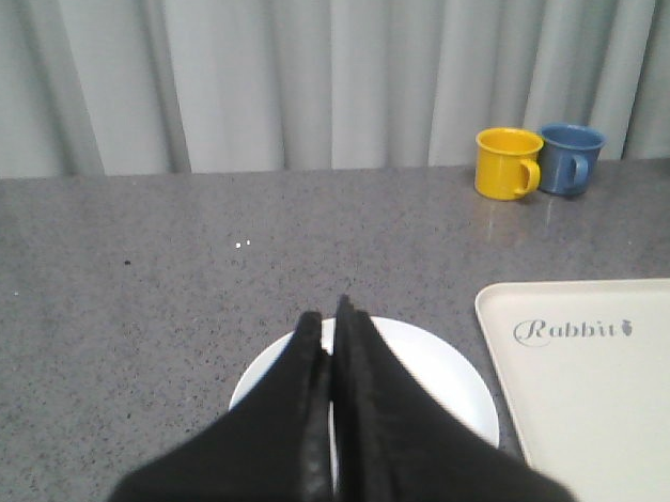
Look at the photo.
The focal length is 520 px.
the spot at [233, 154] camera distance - 70.5 cm.
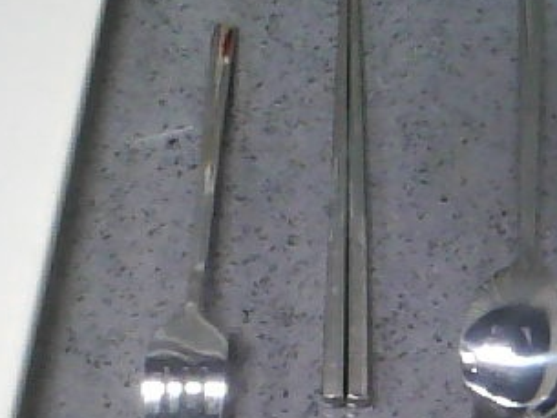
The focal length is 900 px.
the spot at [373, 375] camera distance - 27.0 cm.
